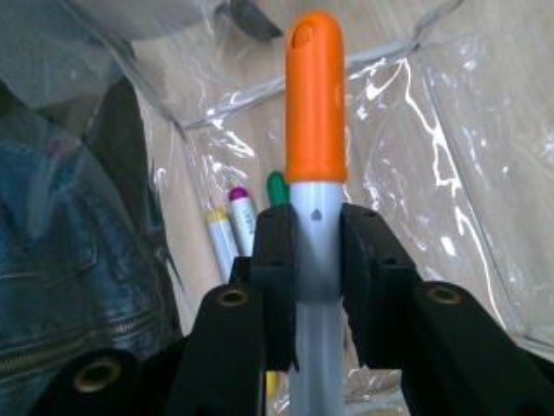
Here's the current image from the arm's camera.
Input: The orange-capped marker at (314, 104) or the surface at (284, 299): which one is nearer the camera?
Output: surface at (284, 299)
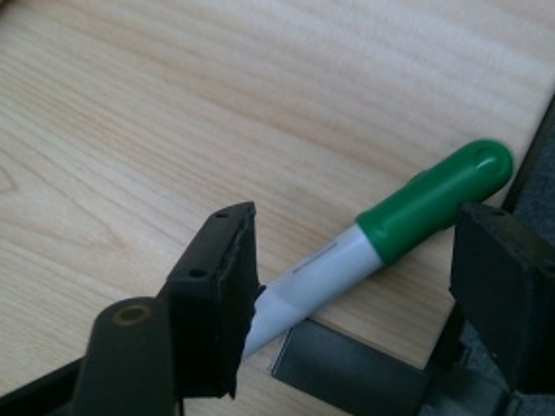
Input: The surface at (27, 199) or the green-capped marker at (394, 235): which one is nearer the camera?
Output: green-capped marker at (394, 235)
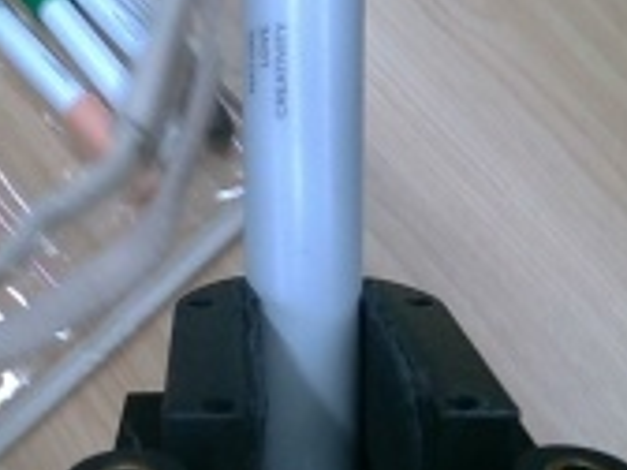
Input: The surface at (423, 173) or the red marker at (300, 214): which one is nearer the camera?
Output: red marker at (300, 214)
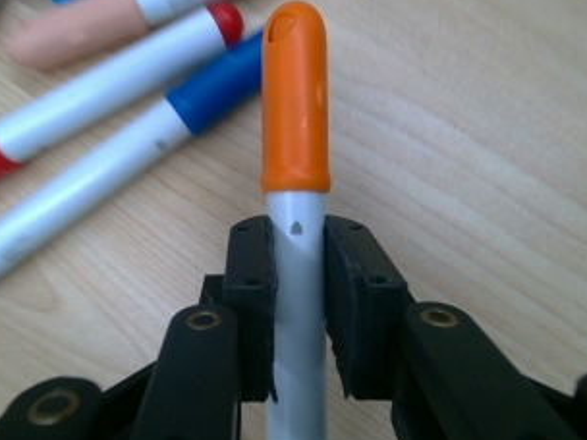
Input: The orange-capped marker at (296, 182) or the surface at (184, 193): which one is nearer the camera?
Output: orange-capped marker at (296, 182)
